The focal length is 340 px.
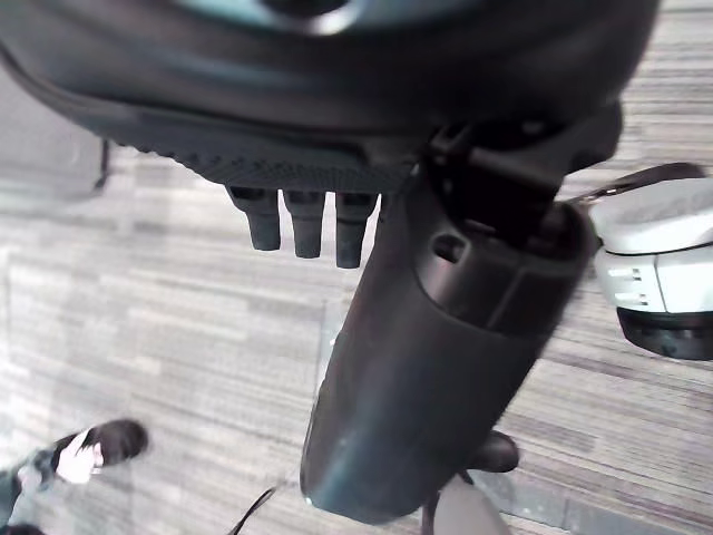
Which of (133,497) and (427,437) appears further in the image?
(133,497)

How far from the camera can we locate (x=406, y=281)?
64 mm

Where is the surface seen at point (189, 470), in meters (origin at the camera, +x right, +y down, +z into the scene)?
(-0.425, 0.496, 0.860)

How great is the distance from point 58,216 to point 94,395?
1.806ft

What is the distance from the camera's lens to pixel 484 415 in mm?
70

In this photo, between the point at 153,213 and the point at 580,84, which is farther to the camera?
the point at 153,213

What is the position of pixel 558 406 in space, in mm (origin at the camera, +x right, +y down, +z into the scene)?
(339, 213, 555)

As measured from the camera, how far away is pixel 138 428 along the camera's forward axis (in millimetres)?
921

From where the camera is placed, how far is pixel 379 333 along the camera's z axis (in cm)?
7.2

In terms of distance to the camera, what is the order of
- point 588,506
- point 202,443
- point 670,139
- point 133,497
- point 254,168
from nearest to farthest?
point 254,168
point 670,139
point 588,506
point 202,443
point 133,497

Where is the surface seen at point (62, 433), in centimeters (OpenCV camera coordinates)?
(-94.4, 50.0, 107.0)

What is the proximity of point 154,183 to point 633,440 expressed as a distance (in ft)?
3.685

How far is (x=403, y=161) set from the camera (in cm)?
6.4

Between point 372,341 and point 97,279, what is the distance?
1.148 metres

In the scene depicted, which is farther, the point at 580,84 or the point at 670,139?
the point at 670,139

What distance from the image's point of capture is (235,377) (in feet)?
2.574

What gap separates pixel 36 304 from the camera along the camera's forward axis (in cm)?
109.0

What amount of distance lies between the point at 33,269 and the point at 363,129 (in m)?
1.471

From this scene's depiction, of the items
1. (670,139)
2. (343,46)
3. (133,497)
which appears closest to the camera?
(343,46)

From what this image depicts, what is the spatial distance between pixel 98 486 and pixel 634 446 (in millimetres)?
1376

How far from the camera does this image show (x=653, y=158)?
0.494 meters

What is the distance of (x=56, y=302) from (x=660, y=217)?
4.648 ft

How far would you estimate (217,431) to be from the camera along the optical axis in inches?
32.10
